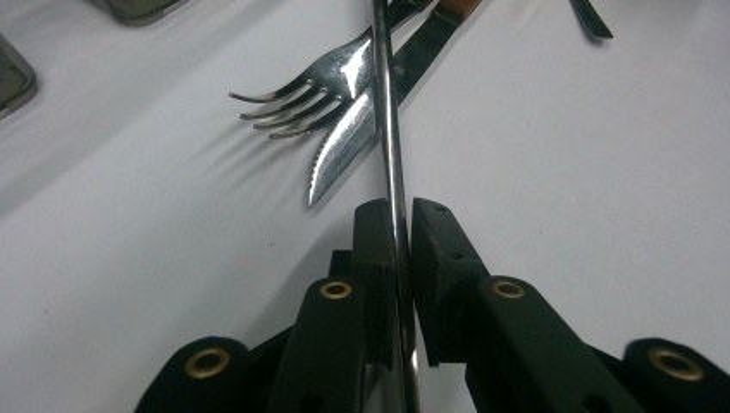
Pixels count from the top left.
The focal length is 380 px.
Ranking the spot at (74, 369) and the spot at (240, 169) by distance from the camera, which comes out farther?
Answer: spot at (240, 169)
Depth reading at the spot at (290, 221) (metres)? Leave out the unit.
Answer: 0.116
Check: the spot at (362, 21) nearer than 0.4 m to camera?
Answer: yes
At what distance from the camera does the spot at (250, 155) appear (metres)? Leave out the unit.
Answer: 0.125
